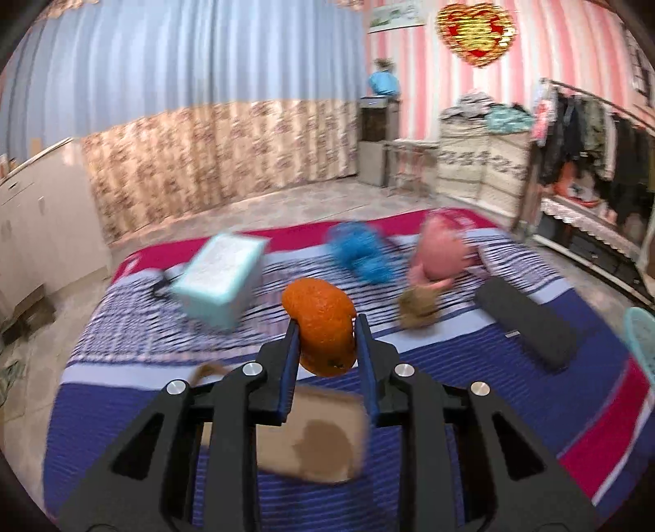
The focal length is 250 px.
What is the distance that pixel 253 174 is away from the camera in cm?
225.6

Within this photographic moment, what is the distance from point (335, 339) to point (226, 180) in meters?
2.313

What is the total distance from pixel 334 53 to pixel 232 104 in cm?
129.7

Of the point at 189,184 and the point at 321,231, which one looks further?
the point at 189,184

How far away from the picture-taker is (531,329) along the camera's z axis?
0.202 meters

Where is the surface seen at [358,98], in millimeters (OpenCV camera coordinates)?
(367, -1889, 2491)

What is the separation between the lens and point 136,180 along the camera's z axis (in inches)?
60.06

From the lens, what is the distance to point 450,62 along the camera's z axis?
1697 mm

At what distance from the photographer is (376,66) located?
7.285 feet

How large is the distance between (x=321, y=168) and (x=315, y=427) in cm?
277.4

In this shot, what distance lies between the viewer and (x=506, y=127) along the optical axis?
50.58 inches

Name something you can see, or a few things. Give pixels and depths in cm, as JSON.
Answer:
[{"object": "orange peel", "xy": [321, 327], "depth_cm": 10.7}, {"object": "crumpled brown scrap", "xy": [418, 305], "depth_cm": 22.9}, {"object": "blue toy", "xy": [362, 254], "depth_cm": 28.5}, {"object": "striped bed", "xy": [450, 368], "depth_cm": 19.5}, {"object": "teal box", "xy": [221, 282], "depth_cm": 22.9}, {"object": "pink plush toy", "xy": [442, 246], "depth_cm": 27.4}]

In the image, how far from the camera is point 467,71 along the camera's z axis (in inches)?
63.85

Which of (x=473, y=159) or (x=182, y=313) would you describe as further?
(x=473, y=159)

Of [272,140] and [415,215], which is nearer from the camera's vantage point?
[415,215]

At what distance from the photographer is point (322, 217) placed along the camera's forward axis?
1881 mm

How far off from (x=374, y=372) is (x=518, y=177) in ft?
6.705

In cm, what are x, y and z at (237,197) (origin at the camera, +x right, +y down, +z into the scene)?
(-84.8, -59.9, 224.5)
